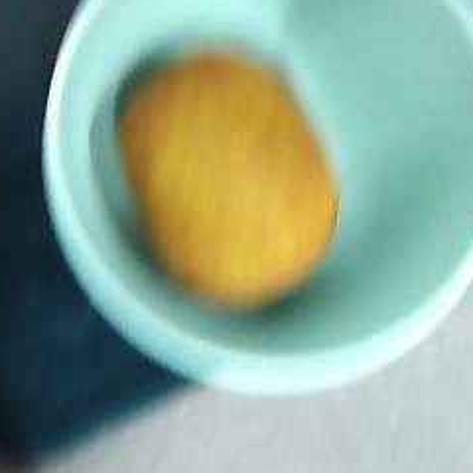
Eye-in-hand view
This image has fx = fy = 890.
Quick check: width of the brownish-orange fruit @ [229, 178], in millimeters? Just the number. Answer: 56
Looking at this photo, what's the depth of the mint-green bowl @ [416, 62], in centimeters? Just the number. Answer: 25.6
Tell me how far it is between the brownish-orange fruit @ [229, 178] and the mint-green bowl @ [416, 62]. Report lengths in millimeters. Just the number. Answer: 66
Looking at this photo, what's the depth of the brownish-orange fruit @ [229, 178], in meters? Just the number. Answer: 0.242
